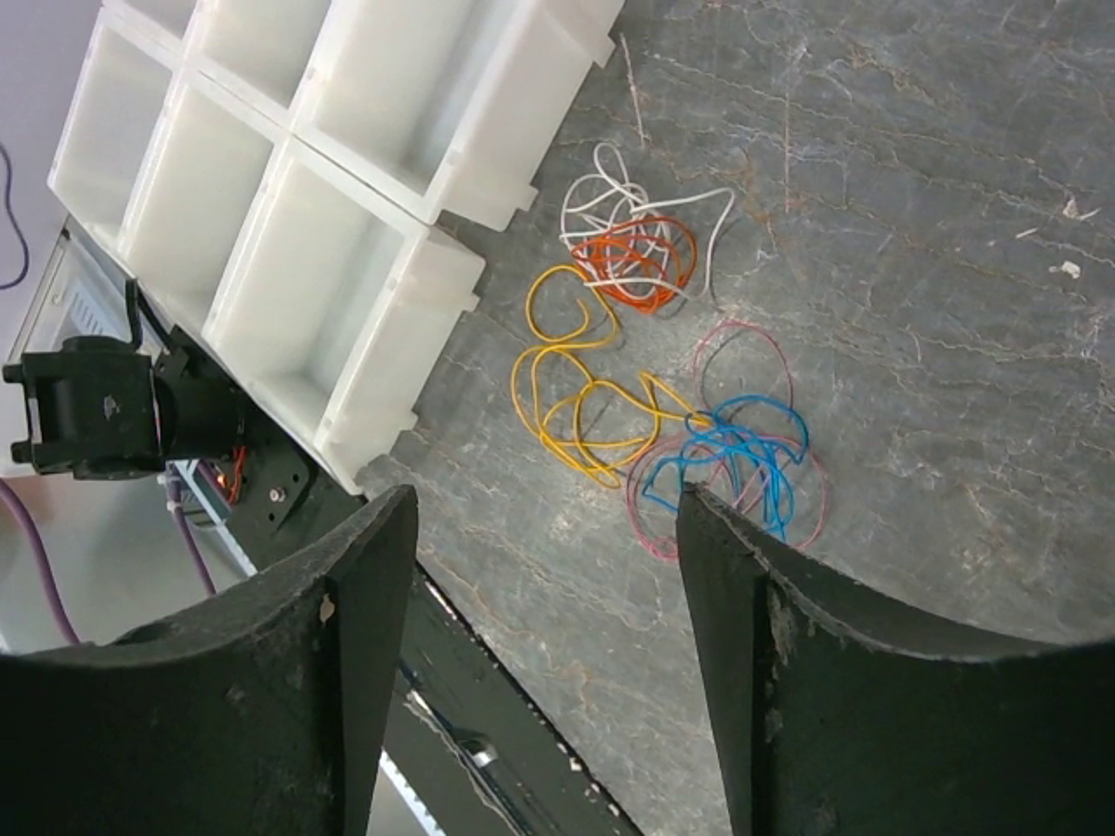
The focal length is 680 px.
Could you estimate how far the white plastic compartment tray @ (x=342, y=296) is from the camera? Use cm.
Around 47.7 cm
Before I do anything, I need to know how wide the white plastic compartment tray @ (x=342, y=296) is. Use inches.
Around 5.4 in
